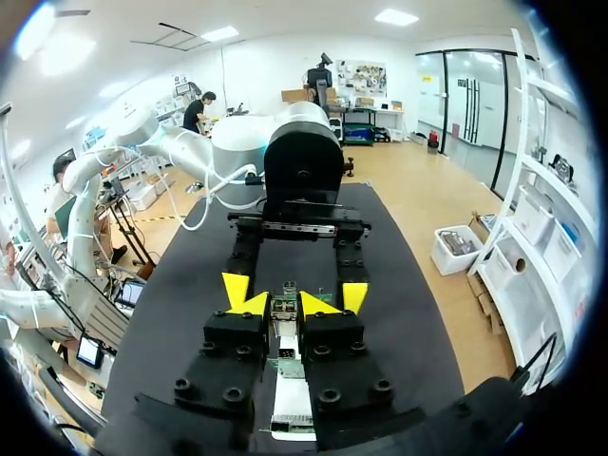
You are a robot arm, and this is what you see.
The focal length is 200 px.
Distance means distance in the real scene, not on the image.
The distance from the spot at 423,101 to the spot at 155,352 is 4.89 m.
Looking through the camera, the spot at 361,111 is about 2.86 m away.
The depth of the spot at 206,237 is 0.55 m.
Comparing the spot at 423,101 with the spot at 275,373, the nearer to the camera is the spot at 275,373.
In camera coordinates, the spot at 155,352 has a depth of 0.27 m.
